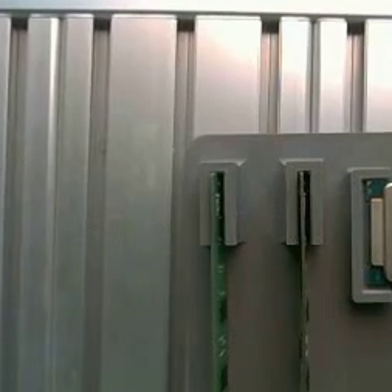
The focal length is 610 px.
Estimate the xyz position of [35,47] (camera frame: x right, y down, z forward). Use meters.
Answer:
(-0.075, -0.070, 0.298)

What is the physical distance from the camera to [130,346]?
286 mm

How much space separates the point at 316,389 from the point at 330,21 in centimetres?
17.0

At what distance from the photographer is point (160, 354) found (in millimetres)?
284

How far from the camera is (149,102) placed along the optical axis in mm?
290

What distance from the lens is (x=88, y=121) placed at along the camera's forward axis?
29.4 centimetres

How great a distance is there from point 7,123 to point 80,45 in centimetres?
5.0

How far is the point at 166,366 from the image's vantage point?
283 mm

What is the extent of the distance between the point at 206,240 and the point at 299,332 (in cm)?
5.9

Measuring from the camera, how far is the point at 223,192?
10.06 inches

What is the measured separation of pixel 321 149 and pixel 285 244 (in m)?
0.046

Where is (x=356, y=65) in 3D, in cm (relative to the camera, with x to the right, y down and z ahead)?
(7.6, -6.1, 28.2)

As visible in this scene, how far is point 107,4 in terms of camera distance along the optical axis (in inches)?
11.59

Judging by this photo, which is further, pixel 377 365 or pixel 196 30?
pixel 196 30

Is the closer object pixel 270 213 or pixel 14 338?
pixel 270 213

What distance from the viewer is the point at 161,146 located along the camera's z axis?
28.8cm

